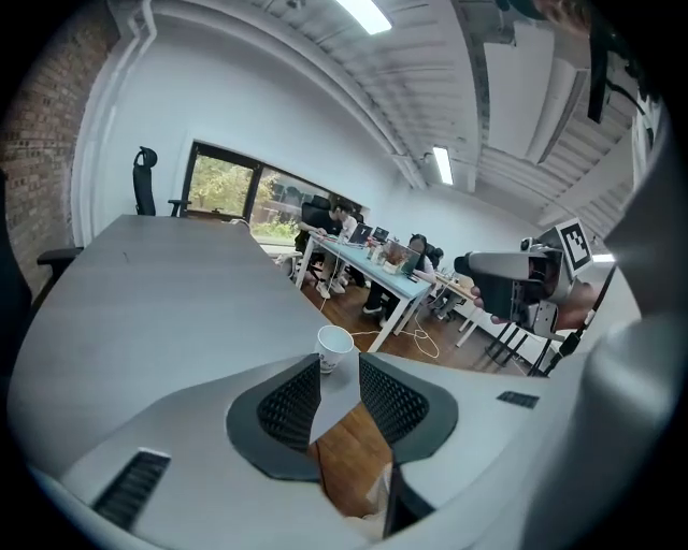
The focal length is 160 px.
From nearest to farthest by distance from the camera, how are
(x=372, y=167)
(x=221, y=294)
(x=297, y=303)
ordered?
(x=221, y=294) → (x=297, y=303) → (x=372, y=167)

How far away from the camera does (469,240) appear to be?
3337 mm

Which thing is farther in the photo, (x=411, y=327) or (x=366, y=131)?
(x=366, y=131)

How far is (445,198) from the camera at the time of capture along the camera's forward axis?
3.59 metres

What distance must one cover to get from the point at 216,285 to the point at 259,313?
6.81 inches

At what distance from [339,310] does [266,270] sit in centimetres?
138.9

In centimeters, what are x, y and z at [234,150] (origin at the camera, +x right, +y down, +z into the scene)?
(-125.0, -143.7, 143.6)

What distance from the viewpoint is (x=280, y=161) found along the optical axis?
6.277 ft

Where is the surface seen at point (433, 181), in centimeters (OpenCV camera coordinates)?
(242.7, -241.2, 358.7)

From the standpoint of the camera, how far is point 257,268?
0.61 metres

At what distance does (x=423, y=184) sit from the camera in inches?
141.36

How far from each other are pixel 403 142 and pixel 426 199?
5.404 ft

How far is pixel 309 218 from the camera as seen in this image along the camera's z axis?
6.224 feet

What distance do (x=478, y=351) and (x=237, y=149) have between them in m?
4.69

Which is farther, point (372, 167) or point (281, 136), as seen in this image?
point (372, 167)

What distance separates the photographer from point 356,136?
2.50m

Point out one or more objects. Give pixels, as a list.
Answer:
- cup [332, 345]

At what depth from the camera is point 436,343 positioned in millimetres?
2028
